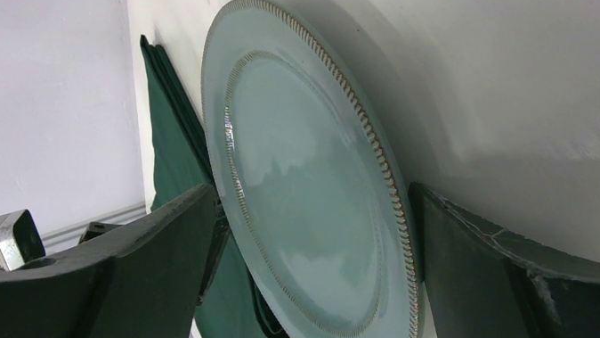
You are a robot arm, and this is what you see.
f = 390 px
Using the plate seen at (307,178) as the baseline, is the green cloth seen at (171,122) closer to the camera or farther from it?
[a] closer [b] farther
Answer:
b
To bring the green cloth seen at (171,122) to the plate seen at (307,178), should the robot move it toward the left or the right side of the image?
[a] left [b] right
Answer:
b
